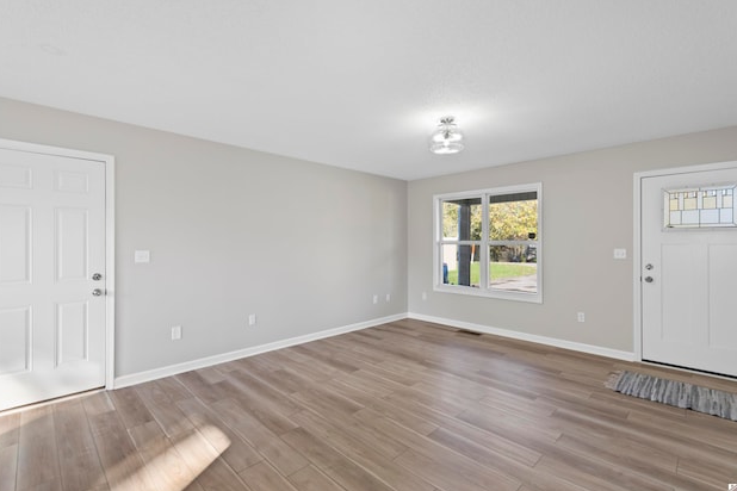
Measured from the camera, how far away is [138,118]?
3.14m

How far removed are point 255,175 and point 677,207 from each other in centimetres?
479

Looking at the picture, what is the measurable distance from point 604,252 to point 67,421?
18.2 ft

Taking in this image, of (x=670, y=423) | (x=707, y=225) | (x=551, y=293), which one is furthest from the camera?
(x=551, y=293)

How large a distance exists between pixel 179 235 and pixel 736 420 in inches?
201

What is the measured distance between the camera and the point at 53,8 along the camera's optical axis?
5.54 feet

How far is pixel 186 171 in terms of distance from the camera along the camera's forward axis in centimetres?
362

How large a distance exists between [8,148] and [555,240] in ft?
18.8

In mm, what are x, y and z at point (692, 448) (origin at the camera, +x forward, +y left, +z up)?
(2271, -2133, -1340)

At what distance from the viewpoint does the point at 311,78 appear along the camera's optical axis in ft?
7.89

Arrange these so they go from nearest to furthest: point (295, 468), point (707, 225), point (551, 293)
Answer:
point (295, 468) → point (707, 225) → point (551, 293)

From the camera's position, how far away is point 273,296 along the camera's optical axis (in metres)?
4.39

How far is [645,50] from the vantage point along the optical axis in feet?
6.77

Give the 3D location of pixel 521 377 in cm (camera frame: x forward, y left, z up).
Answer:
(346, -155, -133)

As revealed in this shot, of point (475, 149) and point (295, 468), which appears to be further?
point (475, 149)

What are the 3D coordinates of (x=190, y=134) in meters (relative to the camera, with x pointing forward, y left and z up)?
(3.58, 1.89, 1.18)

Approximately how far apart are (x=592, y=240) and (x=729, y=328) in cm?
147

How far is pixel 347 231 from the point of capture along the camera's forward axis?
5.28 metres

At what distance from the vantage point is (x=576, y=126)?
340 centimetres

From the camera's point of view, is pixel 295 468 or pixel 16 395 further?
pixel 16 395

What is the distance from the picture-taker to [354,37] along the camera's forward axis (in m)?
1.93

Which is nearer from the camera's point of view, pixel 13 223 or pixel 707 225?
pixel 13 223

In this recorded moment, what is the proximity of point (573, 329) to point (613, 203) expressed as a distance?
164cm
